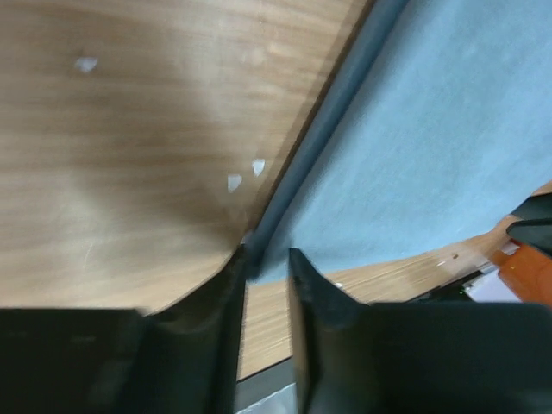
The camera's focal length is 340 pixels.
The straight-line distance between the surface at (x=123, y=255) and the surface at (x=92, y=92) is 6.2 centimeters.
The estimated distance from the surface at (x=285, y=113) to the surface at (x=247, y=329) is 17.3 centimeters.
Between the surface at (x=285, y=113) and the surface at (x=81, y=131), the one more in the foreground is the surface at (x=81, y=131).
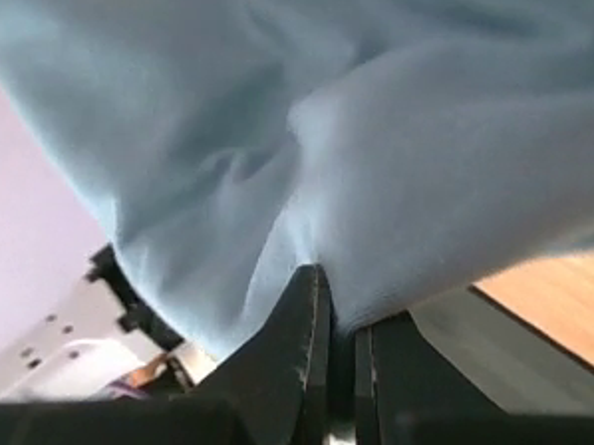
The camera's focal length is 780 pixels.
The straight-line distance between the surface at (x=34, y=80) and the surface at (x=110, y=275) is 31.2 centimeters.
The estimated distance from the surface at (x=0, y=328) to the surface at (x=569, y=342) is 66.9 centimeters.
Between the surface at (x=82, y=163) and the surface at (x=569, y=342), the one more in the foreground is the surface at (x=82, y=163).
